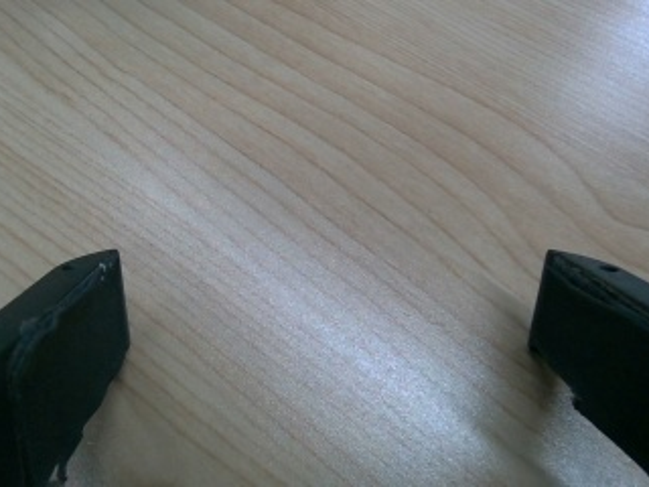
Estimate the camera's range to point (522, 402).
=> roughly 97 mm
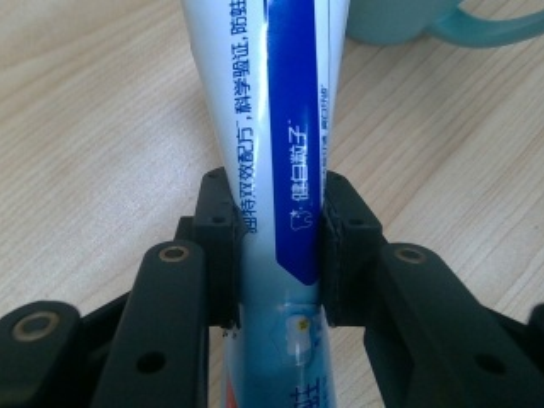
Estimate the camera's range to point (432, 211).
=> roughly 190 mm
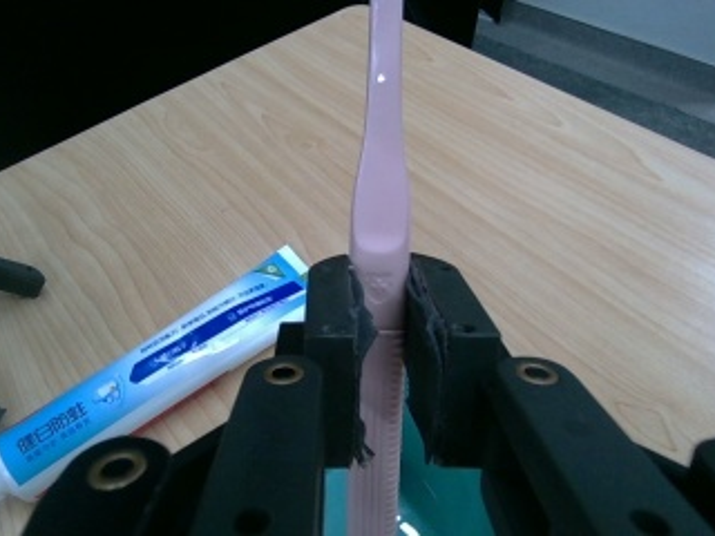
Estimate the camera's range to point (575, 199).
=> roughly 344 mm
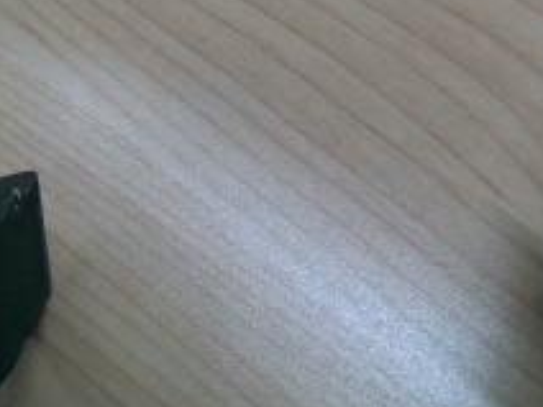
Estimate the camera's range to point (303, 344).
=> roughly 97 mm
